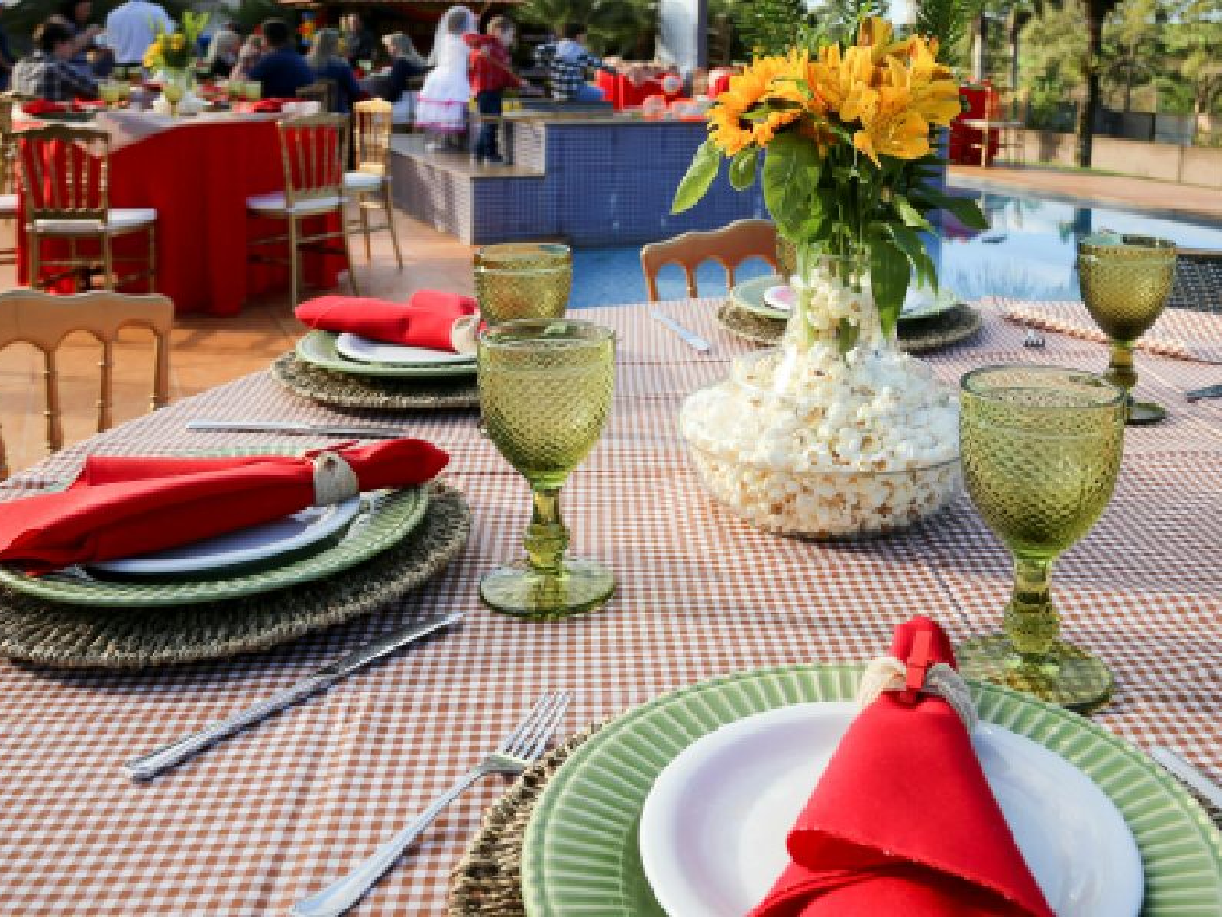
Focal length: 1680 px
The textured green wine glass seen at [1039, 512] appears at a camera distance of 92.9 centimeters.
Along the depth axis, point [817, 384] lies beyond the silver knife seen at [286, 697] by 22.4 centimeters.
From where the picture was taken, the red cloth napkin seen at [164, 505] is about 105.0 centimeters away.
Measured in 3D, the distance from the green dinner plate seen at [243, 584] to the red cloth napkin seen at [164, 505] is 8.7 centimeters.
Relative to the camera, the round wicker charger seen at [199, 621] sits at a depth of 100.1 centimeters.
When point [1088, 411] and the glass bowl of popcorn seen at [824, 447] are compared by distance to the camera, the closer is point [1088, 411].
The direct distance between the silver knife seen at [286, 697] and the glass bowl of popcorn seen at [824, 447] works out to 40.0 centimeters.
